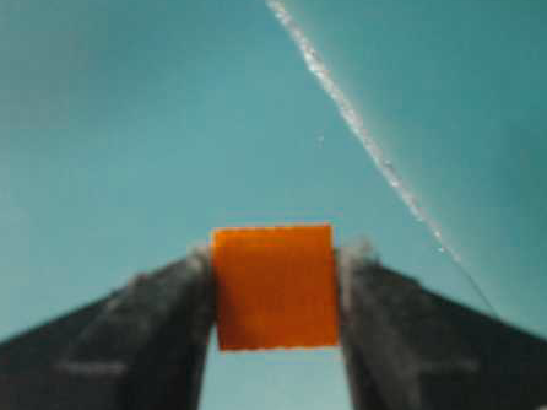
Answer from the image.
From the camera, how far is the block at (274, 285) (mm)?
152 mm
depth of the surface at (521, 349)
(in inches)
3.8 in
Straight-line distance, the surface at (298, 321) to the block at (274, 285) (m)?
0.008 m
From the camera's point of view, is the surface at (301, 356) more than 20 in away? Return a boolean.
false
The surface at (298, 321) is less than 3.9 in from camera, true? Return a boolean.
false
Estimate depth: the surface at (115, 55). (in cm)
33.0 cm
